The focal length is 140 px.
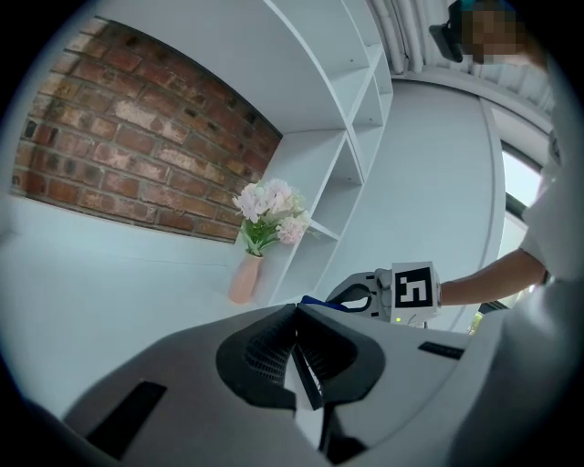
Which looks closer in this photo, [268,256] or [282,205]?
[282,205]

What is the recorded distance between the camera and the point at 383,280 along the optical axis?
19.6cm

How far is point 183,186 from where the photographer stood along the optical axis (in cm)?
33.2

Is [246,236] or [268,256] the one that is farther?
[268,256]

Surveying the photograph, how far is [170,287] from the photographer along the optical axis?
230mm

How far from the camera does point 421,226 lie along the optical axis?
1.468ft

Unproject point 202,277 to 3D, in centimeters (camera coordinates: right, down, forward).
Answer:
(-25.1, 11.6, 32.7)

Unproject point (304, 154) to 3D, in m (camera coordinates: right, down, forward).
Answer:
(0.027, -0.219, 0.344)

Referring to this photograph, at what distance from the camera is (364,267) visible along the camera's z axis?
1.692ft

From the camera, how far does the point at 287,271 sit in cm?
62.6

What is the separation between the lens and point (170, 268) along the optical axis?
282 mm

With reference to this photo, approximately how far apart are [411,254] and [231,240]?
2.387 feet

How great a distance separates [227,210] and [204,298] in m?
0.316

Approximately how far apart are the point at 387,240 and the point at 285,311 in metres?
0.557

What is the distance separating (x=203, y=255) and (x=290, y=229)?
0.336 metres

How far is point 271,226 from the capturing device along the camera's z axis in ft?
0.823

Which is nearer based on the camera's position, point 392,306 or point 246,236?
point 392,306
